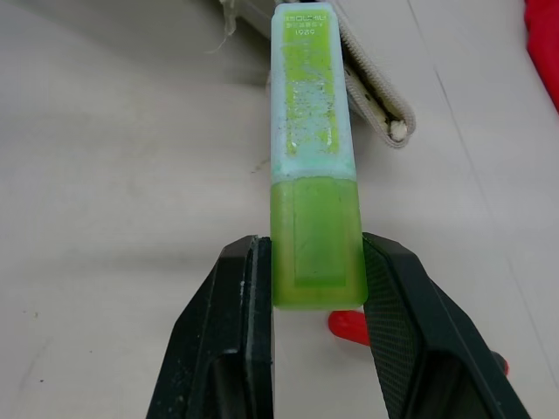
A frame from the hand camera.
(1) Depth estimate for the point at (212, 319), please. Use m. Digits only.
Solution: 0.062
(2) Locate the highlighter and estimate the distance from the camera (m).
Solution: (312, 165), 0.095 m
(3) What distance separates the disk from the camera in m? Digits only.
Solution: not in view
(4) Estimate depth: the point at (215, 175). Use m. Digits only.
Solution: 0.205
